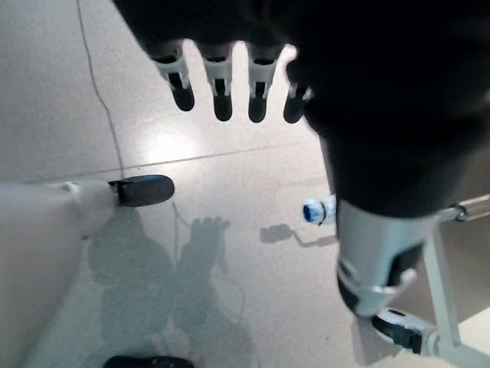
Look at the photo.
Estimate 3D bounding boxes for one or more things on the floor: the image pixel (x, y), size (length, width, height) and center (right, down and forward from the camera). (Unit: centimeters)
- black shoe: [147, 189]; [12.3, 6.7, 3.4]; [-22.6, 1.5, 54.5] cm

